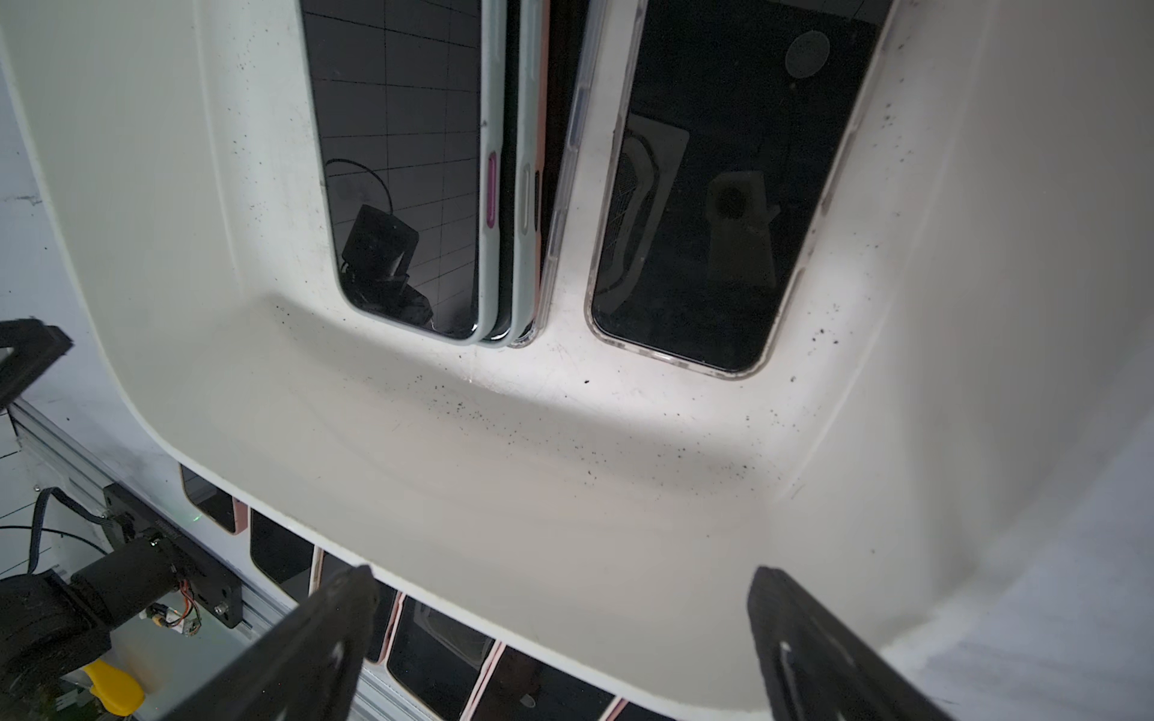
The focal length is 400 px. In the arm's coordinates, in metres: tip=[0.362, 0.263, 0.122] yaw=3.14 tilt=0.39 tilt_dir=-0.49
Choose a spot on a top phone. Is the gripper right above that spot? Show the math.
Top phone: at (406, 61)
Going straight down, the gripper lands at: (642, 415)
Offset right in the image ≈ -0.072 m
Offset up in the image ≈ 0.124 m
Image right, in the arm's axes = (cos(yaw), sin(yaw)) = (cos(3.14), sin(3.14)) = (-1.000, 0.002)
Image up, in the arm's axes = (-sin(yaw), cos(yaw)) = (-0.002, -1.000)
Move = offset right * image right + offset up * image up = -0.072 * (-1.000, 0.002) + 0.124 * (-0.002, -1.000) = (0.072, -0.124) m
New position = tip + move = (0.362, 0.263) + (0.072, -0.124) = (0.434, 0.139) m
Length of the move = sqrt(0.072^2 + (-0.124)^2) = 0.143 m
Lined up (within 0.02 m)? 0.143 >= 0.02, so no
